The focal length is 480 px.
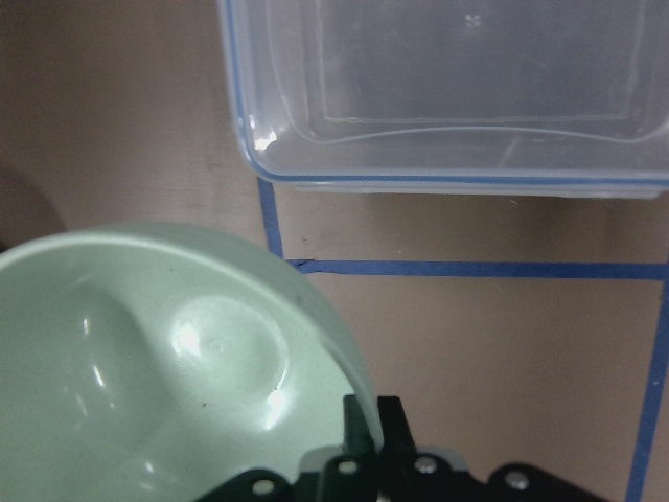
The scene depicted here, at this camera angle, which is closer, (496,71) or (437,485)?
(437,485)

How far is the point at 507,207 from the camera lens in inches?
11.03

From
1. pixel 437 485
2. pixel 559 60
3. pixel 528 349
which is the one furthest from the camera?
pixel 528 349

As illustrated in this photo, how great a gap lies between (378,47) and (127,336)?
193 mm

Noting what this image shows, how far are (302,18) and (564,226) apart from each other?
18.9cm

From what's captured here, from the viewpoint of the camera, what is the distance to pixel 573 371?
30.7 centimetres

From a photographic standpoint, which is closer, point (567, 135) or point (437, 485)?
point (437, 485)

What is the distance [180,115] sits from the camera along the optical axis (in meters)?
0.301

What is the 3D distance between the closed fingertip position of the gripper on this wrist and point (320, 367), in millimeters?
31

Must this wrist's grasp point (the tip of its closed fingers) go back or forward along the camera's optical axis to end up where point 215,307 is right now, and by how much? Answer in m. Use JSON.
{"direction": "forward", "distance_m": 0.031}

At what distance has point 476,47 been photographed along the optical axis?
255 millimetres

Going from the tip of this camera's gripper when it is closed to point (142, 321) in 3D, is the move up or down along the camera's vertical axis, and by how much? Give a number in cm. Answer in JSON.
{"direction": "up", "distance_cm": 3.2}

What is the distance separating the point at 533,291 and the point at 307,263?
14.2 cm

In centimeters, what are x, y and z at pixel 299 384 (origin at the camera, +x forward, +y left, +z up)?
(19.1, 1.6, -5.4)

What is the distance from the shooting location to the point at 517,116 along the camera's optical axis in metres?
0.262

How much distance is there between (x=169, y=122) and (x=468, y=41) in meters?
0.185

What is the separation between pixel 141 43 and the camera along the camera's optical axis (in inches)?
11.44

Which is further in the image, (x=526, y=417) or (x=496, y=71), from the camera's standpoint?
(x=526, y=417)

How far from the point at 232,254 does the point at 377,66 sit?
168 mm

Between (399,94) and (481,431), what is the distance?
233 millimetres

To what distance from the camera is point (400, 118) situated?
27.5cm

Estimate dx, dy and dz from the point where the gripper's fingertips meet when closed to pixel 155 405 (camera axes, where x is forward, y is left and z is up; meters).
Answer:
(0.035, 0.086, -0.004)

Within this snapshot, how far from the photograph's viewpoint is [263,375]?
0.199m

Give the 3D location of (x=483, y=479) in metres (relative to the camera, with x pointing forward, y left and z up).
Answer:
(0.351, -0.104, -0.169)

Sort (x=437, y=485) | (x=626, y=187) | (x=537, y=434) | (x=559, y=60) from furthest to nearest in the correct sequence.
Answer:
(x=537, y=434), (x=559, y=60), (x=626, y=187), (x=437, y=485)

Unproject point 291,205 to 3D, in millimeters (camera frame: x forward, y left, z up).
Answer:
(307, 32, 27)

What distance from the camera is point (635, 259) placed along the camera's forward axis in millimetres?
276
